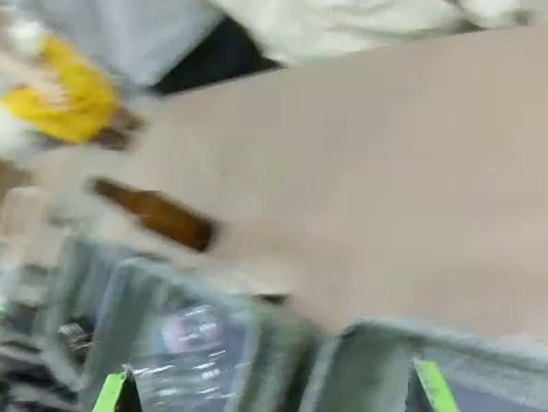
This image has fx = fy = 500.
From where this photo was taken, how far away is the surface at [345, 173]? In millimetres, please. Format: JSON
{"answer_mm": 563}

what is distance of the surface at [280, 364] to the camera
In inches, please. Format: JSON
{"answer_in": 16.8}

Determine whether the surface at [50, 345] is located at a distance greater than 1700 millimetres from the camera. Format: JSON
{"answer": false}

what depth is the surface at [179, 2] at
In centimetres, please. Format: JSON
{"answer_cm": 97.4}

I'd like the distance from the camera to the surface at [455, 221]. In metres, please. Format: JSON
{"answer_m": 0.431}

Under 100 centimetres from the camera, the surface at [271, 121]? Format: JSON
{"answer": true}

